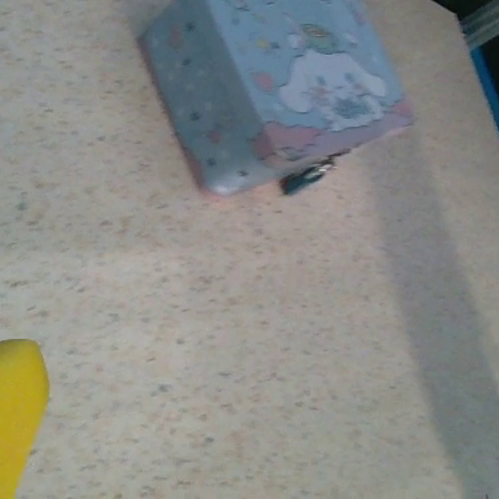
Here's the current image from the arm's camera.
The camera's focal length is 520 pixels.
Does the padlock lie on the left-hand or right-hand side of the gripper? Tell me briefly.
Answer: The answer is right.
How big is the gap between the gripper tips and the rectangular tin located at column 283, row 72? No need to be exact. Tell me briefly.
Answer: The gap is 25 cm.
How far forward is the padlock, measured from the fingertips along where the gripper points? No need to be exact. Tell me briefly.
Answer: 27 cm along the approach axis.
